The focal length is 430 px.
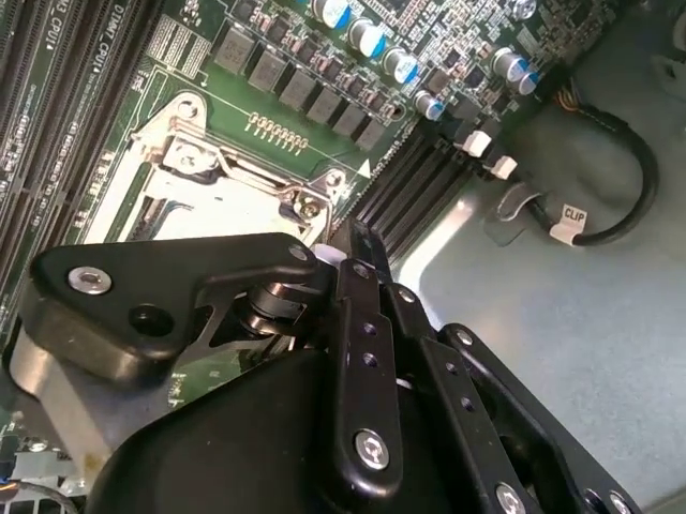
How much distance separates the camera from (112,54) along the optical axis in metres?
0.105

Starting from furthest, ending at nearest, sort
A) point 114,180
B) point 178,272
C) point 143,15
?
point 114,180, point 143,15, point 178,272

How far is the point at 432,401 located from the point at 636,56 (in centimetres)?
14.5

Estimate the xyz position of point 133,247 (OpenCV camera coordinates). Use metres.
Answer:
(-0.040, -0.002, 0.081)

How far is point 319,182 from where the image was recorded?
15.4 centimetres

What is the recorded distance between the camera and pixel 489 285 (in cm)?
17.5

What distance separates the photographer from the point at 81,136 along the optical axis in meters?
0.116

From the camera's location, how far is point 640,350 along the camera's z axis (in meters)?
0.131

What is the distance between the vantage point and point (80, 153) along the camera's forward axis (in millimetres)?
118

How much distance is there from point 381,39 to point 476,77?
0.153 feet

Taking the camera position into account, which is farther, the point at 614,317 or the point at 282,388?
the point at 614,317

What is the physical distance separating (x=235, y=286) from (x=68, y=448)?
40 mm

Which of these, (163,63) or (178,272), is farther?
(163,63)

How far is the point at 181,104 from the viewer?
0.120 metres

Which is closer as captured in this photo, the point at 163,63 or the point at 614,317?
the point at 163,63

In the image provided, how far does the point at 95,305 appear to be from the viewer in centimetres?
6.5

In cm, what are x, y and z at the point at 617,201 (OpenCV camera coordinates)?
(9.3, -1.8, 14.1)

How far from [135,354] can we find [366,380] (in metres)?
0.038

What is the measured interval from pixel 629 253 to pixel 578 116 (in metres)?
0.054

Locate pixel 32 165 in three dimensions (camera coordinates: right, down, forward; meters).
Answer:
(-0.085, -0.025, 0.115)

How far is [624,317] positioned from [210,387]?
0.183m

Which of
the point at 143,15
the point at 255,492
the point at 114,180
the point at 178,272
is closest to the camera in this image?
the point at 255,492

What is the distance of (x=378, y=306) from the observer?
4.11 inches
